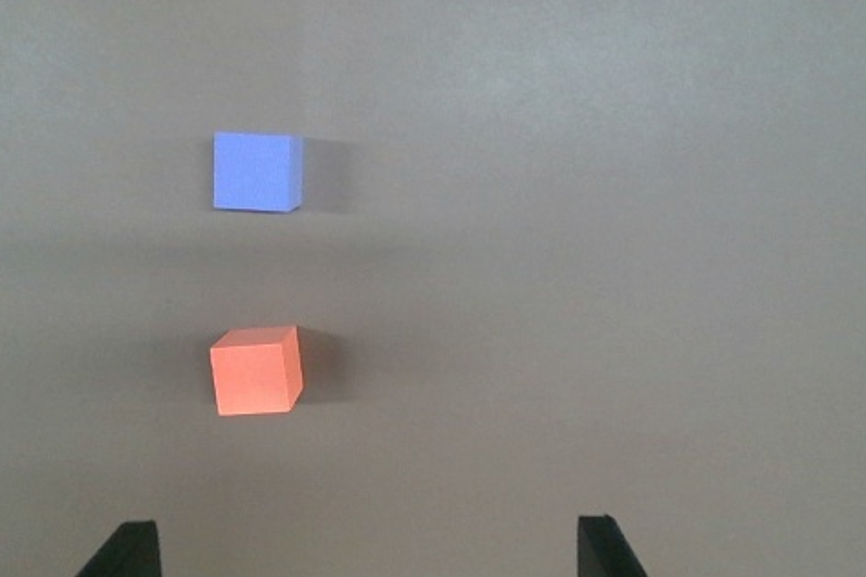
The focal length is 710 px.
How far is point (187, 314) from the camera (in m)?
0.649
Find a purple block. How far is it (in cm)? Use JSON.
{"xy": [260, 171], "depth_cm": 55.5}
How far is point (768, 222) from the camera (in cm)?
60.8
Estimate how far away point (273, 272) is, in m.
0.637
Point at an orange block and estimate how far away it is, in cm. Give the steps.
Location: (257, 369)
Edges: (212, 375), (303, 367)
Apparent span = √((303 − 212)² + (375 − 367)²) = 91 px
True span ≈ 7.9 cm
Distance from the camera = focal length × true span / apparent span = 710 × 7.9 / 91 = 61.6 cm
